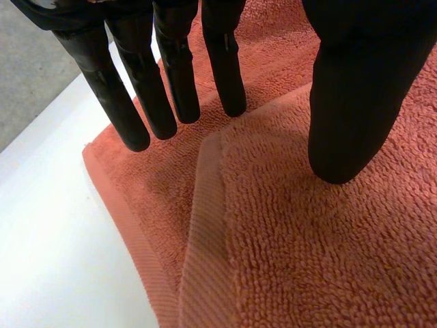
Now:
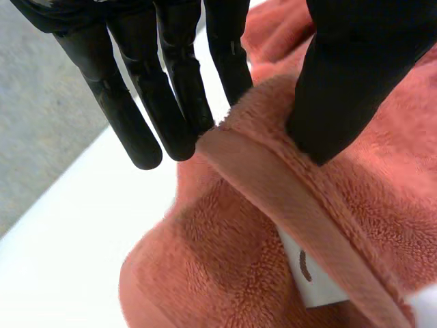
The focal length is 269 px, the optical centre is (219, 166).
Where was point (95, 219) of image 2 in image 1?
[29, 204]
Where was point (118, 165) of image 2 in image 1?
[63, 140]
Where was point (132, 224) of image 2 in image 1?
[73, 209]
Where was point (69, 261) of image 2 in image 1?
out of view
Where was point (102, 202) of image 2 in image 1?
[40, 184]
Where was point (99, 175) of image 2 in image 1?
[40, 152]
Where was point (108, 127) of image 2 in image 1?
[57, 98]
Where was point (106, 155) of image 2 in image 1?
[50, 129]
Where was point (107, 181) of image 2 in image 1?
[48, 159]
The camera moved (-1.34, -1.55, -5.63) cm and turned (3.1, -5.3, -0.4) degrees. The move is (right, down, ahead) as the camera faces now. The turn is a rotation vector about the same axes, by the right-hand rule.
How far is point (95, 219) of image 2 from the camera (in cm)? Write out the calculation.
In image 1: (29, 204)
Lens distortion: small
With the camera's turn undone = (29, 204) rotated by (-3.1, 5.3, 0.4) degrees = (62, 215)
Parallax in x = 62 − 95 = -33 px
Pixels from centre = 62 − 219 = -157 px
Depth = (focal length × move right − pixels from centre × move ahead) ÷ parallax = (269 × (-1.34) − (-157) × (-5.63)) ÷ (-33) = (-360.46 − 883.91) ÷ (-33) = -1244.37 ÷ (-33) = 37.7 cm
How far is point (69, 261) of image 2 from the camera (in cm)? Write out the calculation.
In image 1: out of view, so can't triangulate
Estimated depth ≈ 34.1 cm
